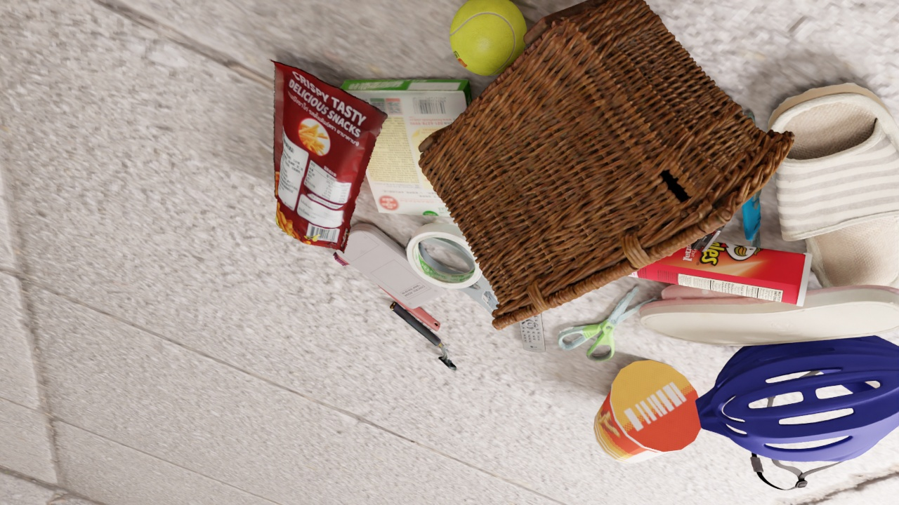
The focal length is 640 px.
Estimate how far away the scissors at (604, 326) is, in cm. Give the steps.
Opposite edges: (567, 350), (653, 298)
Physical size across the line of sight: about 13.0 cm
Apparent size = sqrt((653 - 567)^2 + (350 - 298)^2) = 100 px
Distance = focal length * physical size / apparent size = 640 * 13.0 / 100 = 83.2 cm
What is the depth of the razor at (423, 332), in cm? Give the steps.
Opposite edges: (393, 302), (456, 368)
Physical size across the line of sight: about 13.3 cm
Apparent size = sqrt((456 - 393)^2 + (368 - 302)^2) = 91 px
Distance = focal length * physical size / apparent size = 640 * 13.3 / 91 = 93.5 cm
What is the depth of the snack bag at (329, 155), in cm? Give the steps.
Opposite edges: (326, 82), (326, 248)
Physical size across the line of sight: about 17.9 cm
Apparent size = 248 - 82 = 166 px
Distance = focal length * physical size / apparent size = 640 * 17.9 / 166 = 69.0 cm
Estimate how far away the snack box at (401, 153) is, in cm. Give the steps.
Opposite edges: (407, 79), (407, 214)
Physical size across the line of sight: about 14.4 cm
Apparent size = 214 - 79 = 135 px
Distance = focal length * physical size / apparent size = 640 * 14.4 / 135 = 68.3 cm
